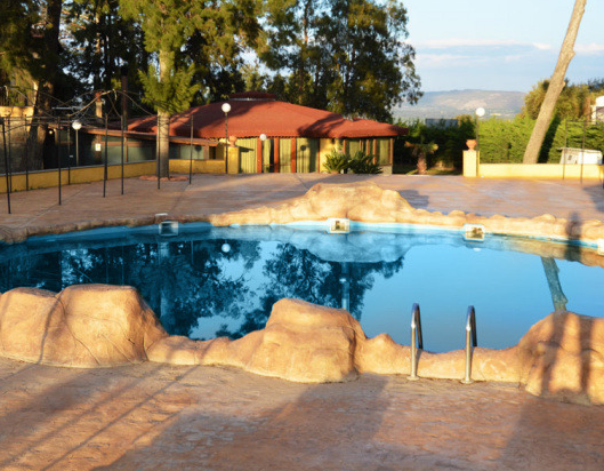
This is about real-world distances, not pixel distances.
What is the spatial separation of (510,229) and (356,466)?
11008 millimetres

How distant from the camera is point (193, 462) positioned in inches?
203

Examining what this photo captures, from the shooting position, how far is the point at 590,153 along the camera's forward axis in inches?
1015

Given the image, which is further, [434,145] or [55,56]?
[434,145]

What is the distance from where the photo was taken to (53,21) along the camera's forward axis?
26.0 metres

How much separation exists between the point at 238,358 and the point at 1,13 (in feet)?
61.5

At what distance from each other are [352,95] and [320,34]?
11.7ft

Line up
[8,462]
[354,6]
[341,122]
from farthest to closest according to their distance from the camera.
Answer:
[354,6]
[341,122]
[8,462]

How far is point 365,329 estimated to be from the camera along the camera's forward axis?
983 cm

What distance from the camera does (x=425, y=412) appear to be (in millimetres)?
6094

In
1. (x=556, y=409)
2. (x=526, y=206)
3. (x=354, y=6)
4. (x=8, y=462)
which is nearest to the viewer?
(x=8, y=462)

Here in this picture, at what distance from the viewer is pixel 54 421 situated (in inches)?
231

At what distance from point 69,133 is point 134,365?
2211 cm

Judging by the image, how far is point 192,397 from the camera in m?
6.39

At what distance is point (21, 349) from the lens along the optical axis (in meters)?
7.43

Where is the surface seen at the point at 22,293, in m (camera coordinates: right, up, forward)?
(-2.94, -0.59, 7.83)

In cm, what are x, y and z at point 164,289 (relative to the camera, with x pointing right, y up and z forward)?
(-220, -86, 1190)

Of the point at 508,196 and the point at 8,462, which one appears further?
the point at 508,196

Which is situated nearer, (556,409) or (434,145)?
(556,409)

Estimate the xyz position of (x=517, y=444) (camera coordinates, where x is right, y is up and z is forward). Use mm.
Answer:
(1595, -1529, 5429)

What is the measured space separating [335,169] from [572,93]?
16.6 metres

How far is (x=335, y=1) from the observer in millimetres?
37095

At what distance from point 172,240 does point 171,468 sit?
10189 mm
